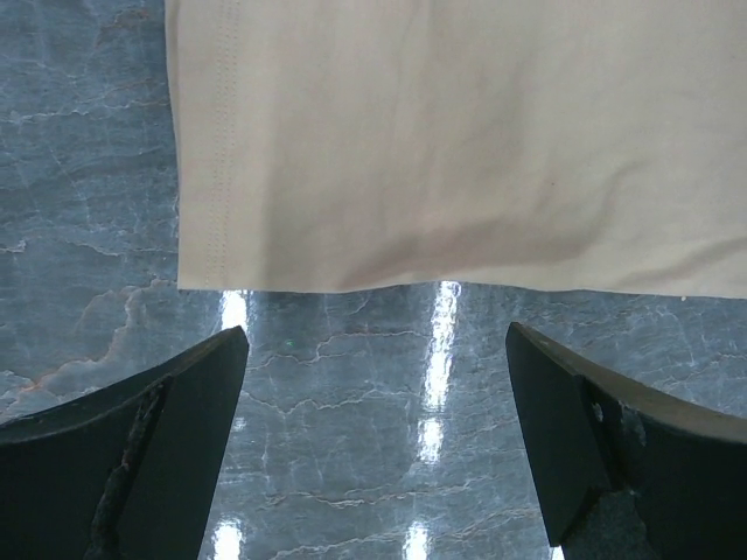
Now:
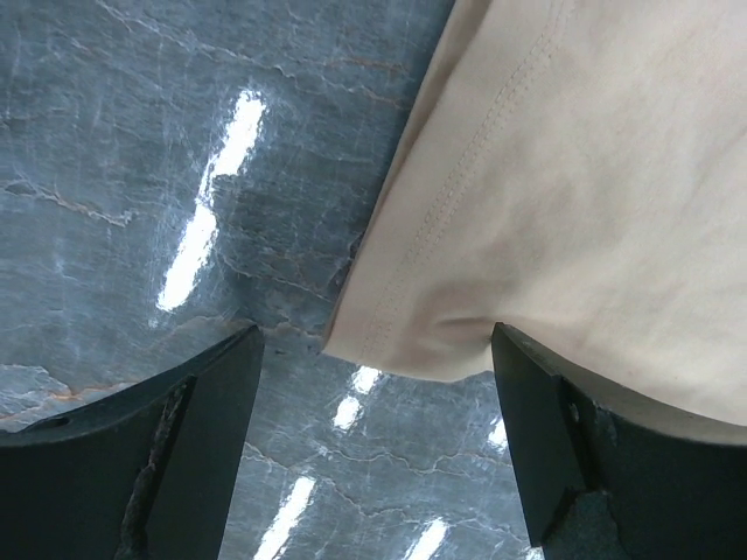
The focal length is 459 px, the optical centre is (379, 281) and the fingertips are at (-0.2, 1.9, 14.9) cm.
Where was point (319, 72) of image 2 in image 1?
[102, 104]
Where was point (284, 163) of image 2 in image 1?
[106, 170]
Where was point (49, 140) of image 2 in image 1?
out of view
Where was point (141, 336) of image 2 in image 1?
[64, 324]
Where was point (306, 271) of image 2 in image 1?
[153, 237]
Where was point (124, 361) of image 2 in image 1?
[60, 346]
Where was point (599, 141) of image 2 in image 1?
[309, 76]
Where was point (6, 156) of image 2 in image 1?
out of view
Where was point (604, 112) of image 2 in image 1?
[302, 56]
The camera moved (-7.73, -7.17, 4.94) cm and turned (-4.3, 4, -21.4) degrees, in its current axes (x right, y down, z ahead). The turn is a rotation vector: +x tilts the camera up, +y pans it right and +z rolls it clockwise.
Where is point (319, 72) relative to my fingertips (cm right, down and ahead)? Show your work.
Same point in image 1: (102, 104)
Lens distortion: small
Corrected for the turn = (102, 104) rotated by (4.3, -4, 21.4) degrees = (143, -49)
Shift in x = 143 - 319 = -176 px
Pixels from centre = 143 - 379 = -236 px
Depth = (focal length × move right - pixels from centre × move ahead) / shift = (459 × (-7.73) - (-236) × 4.94) / (-176) = (-3548.07 - (-1165.84)) / (-176) = -2382.23 / (-176) = 13.5 cm
Right of the camera = (x - centre x) × depth / focal length = (319 - 379) × 13.5 / 459 = -1.8 cm
Down from the camera = (y - centre y) × depth / focal length = (72 - 281) × 13.5 / 459 = -6.1 cm
Offset = (right, down, depth) - fingertips = (-1.8, -6.1, 13.5) - (-0.2, 1.9, 14.9) = (-1.6, -8.0, -1.4) cm
Between the fingers? no
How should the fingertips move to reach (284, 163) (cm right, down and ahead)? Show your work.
Same point in image 1: (106, 170)
Lens distortion: small
Corrected for the turn = (106, 170) rotated by (4.3, -4, 21.4) degrees = (124, 22)
Shift in x = 124 - 284 = -160 px
Pixels from centre = 124 - 379 = -255 px
Depth = (focal length × move right - pixels from centre × move ahead) / shift = (459 × (-7.73) - (-255) × 4.94) / (-160) = (-3548.07 - (-1259.7)) / (-160) = -2288.37 / (-160) = 14.3 cm
Right of the camera = (x - centre x) × depth / focal length = (284 - 379) × 14.3 / 459 = -3.0 cm
Down from the camera = (y - centre y) × depth / focal length = (163 - 281) × 14.3 / 459 = -3.7 cm
Offset = (right, down, depth) - fingertips = (-3.0, -3.7, 14.3) - (-0.2, 1.9, 14.9) = (-2.8, -5.6, -0.6) cm
Between the fingers? no
